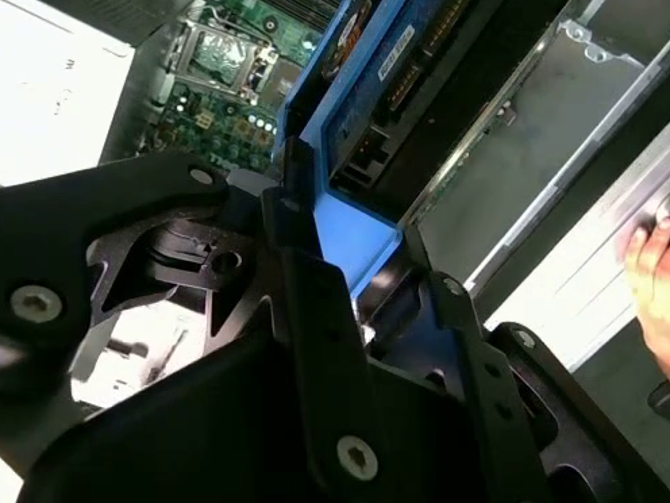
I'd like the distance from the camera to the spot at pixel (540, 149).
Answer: 359 mm
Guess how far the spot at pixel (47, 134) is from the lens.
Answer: 289 mm
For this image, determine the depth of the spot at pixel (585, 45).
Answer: 270 mm
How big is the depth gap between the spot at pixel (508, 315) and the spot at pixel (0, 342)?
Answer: 515 mm
